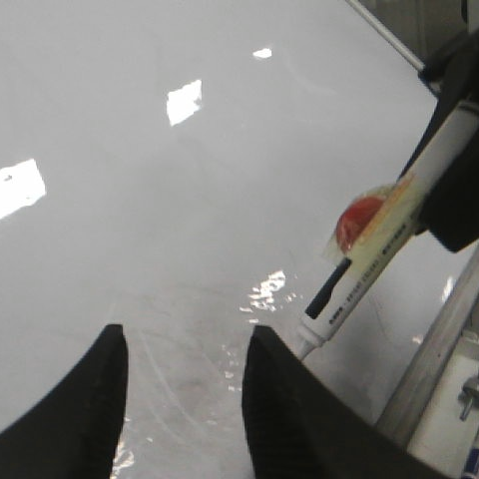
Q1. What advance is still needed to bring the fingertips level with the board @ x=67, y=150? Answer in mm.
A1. Roughly 211 mm.

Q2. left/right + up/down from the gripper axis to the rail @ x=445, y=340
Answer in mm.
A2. Go 191 mm to the right and 137 mm down.

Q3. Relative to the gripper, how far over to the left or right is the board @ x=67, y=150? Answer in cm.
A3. From here, 7.2 cm to the left.

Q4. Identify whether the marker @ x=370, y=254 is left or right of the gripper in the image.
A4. I'd say right.

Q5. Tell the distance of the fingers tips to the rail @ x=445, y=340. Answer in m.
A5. Approximately 0.313 m.

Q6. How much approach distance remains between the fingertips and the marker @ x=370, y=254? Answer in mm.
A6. Roughly 81 mm ahead of the tips.

